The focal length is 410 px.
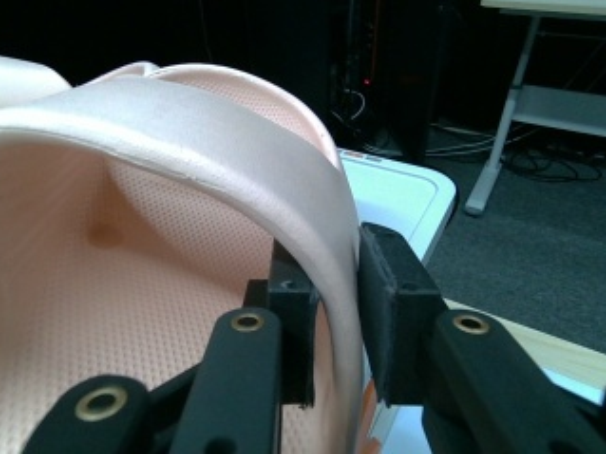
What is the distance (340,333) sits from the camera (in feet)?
0.274

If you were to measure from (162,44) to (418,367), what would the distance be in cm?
148.3

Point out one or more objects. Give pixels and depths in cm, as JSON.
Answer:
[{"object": "strap wall", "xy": [177, 120], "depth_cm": 8.4}]

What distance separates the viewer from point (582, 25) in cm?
150.9

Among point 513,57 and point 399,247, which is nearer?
point 399,247

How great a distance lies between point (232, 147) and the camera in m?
0.084

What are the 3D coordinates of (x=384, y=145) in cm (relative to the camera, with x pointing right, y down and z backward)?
(39.1, -39.2, -199.1)

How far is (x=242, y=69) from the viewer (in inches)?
59.14

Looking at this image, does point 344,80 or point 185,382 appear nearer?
point 185,382

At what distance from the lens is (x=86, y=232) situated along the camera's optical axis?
0.175m

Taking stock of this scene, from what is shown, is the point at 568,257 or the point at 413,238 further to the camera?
the point at 568,257

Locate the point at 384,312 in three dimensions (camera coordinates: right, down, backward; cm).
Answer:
(1.5, 1.6, -7.7)

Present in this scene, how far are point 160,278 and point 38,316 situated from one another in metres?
0.047

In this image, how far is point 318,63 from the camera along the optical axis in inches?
59.04

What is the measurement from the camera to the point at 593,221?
156.4cm

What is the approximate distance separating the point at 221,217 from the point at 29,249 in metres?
0.072

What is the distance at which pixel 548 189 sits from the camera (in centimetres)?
173.5
